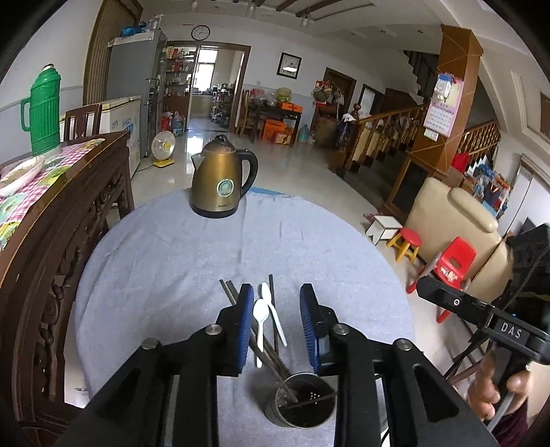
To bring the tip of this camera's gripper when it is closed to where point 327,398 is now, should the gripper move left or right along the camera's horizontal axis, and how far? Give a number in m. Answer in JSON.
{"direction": "right", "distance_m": 0.070}

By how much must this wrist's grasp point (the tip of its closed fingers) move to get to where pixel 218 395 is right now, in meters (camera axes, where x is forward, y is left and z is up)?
(0.126, 0.089, -0.220)

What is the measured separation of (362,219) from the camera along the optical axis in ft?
7.209

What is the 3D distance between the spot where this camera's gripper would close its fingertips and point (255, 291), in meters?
0.327

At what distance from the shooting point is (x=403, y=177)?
6.656ft

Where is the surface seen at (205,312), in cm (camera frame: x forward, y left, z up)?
(37.5, 13.3, -14.9)

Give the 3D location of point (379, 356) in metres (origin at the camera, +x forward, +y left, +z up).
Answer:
(0.063, -0.039, -0.045)

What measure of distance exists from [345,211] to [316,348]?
2.341m

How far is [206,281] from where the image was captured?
43.4 centimetres

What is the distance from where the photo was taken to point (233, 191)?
23.56 inches

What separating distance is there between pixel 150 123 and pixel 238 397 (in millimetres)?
3114

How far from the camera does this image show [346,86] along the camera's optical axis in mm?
4137

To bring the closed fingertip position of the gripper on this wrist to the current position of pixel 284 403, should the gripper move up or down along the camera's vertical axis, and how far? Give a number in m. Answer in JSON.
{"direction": "down", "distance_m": 0.207}

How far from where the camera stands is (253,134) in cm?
388.0

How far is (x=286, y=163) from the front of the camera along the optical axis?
122.39 inches

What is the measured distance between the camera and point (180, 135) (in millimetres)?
3375

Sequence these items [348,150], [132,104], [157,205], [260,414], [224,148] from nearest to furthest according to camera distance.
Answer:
[260,414], [224,148], [157,205], [132,104], [348,150]

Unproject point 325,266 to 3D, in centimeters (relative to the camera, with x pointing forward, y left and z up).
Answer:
(55.5, -13.8, -8.2)

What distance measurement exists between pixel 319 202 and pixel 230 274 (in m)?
1.969

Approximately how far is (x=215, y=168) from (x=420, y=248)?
199.8cm

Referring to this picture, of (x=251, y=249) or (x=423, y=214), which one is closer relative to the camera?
(x=251, y=249)

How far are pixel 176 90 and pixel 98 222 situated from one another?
4241 mm

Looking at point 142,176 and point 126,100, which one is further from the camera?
point 142,176

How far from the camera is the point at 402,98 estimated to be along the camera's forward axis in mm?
3942

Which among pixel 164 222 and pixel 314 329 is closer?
pixel 314 329

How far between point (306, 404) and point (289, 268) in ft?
1.099

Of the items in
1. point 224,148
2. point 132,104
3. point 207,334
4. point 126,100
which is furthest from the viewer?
point 132,104
